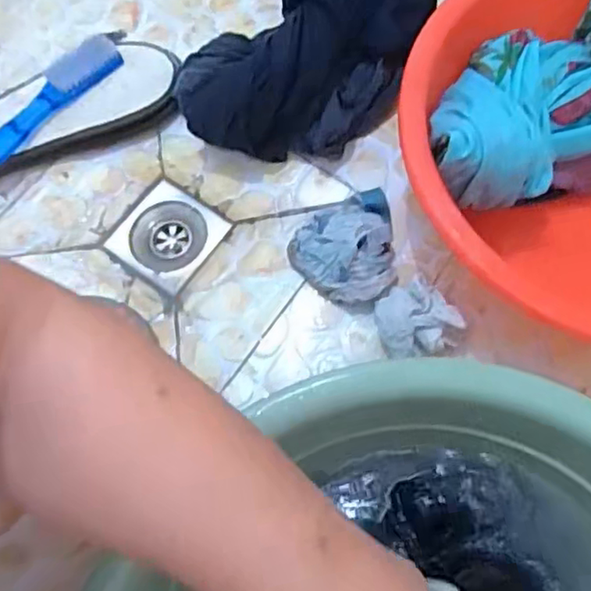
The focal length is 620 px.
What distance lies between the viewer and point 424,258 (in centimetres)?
60.9

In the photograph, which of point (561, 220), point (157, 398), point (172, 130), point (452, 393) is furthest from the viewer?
point (172, 130)

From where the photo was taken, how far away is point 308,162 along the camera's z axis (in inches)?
25.57

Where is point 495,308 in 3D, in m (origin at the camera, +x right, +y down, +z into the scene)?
(0.194, 0.013, 0.584)

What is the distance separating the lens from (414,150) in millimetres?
507

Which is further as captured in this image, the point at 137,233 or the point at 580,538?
the point at 137,233

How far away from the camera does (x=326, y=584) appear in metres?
0.231

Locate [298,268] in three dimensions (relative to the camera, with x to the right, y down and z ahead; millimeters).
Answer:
(4, -26, 599)

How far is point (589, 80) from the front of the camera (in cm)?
53.8

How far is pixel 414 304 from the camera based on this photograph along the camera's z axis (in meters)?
0.551

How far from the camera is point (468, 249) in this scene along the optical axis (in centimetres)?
46.3

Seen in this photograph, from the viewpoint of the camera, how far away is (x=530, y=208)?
61.9 centimetres

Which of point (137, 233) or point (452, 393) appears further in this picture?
point (137, 233)

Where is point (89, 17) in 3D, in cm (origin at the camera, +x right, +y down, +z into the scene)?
(-23.5, -32.0, 71.9)

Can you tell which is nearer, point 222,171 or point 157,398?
point 157,398

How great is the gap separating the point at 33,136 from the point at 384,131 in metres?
0.358

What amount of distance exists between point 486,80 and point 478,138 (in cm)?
9.5

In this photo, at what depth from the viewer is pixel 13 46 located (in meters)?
0.710

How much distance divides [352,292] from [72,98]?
350 mm

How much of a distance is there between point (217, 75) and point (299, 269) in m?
0.212

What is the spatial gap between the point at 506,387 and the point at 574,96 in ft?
1.011

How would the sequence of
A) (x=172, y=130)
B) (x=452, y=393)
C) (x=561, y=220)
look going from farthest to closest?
(x=172, y=130), (x=561, y=220), (x=452, y=393)

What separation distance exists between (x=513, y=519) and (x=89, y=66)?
1.903ft
